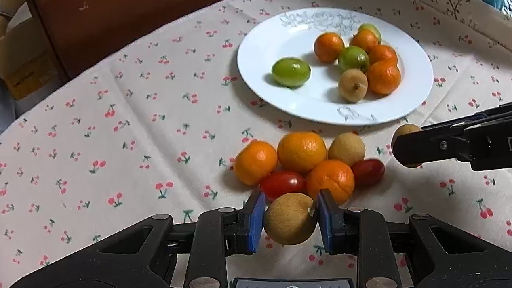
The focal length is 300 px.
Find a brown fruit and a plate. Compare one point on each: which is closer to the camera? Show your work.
Brown fruit: at (290, 219), depth ≈ 13.1 cm
Plate: at (414, 72), depth ≈ 29.2 cm
Comparison: 13.1 < 29.2
Answer: brown fruit
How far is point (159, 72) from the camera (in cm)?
30.3
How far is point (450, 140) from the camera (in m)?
0.14
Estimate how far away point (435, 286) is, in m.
0.06
